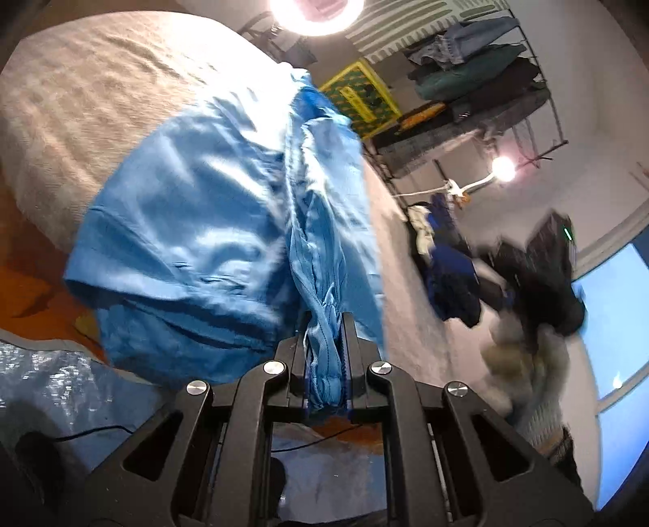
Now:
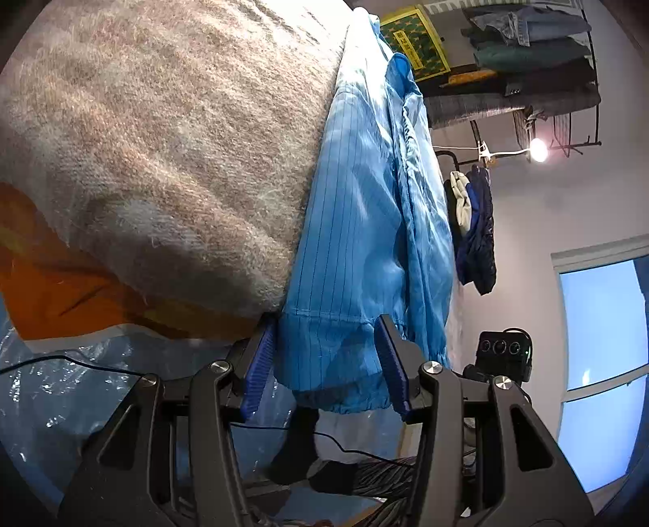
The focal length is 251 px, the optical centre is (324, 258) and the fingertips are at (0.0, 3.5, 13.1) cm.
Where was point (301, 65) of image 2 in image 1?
[175, 96]
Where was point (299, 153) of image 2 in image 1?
[140, 141]
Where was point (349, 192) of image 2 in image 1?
[157, 150]
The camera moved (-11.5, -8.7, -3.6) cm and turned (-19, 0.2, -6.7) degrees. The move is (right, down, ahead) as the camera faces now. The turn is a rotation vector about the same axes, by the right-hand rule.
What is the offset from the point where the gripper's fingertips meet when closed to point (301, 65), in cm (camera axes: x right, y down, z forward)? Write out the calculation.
Match in image 1: (175, 96)
Lens distortion: too large to triangulate
Depth by eye ≈ 15.1 cm
Right of the camera ≈ -1.8 cm
Down from the camera ≈ -14.9 cm
Offset = (right, down, depth) - fingertips = (-1.8, -14.9, 15.1) - (0.0, 3.5, 13.1) = (-1.8, -18.4, 2.0) cm
Would the fingertips close on that exact spot? no
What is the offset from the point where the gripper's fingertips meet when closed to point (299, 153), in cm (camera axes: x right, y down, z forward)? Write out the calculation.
Match in image 1: (140, 141)
Lens distortion: too large to triangulate
Depth by eye ≈ 13.5 cm
Right of the camera ≈ -1.4 cm
Down from the camera ≈ -6.0 cm
Offset = (right, down, depth) - fingertips = (-1.4, -6.0, 13.5) - (0.0, 3.5, 13.1) = (-1.4, -9.5, 0.4) cm
Would the fingertips close on that exact spot? no
